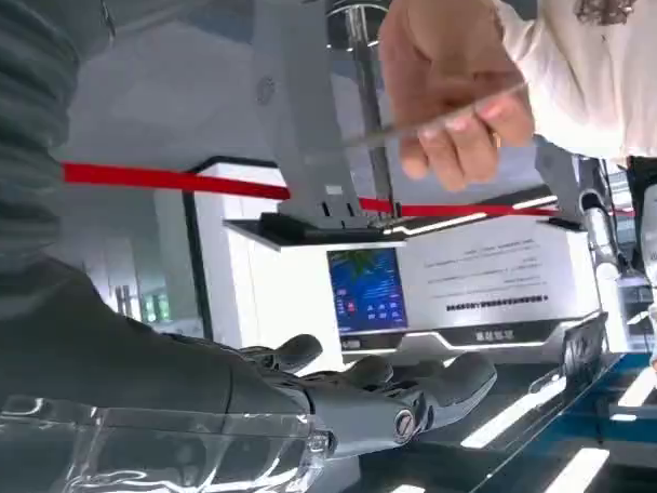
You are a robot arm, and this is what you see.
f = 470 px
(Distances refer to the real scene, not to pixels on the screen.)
| Euclidean distance the point at (x=642, y=171) to the point at (x=202, y=303) | 3.08 m |
| farther from lens, the point at (x=314, y=87) or the point at (x=202, y=303) | the point at (x=202, y=303) |
| farther from viewpoint the point at (x=182, y=182) vs the point at (x=642, y=171) | the point at (x=642, y=171) |
| true distance the point at (x=182, y=182) to the point at (x=333, y=225) | 0.43 m |
| estimated depth of the point at (x=302, y=24) | 1.45 m |
| straight-line distance the point at (x=314, y=87) to the point at (x=302, y=24) | 0.19 m |
| measured depth of the point at (x=324, y=74) | 1.49 m |
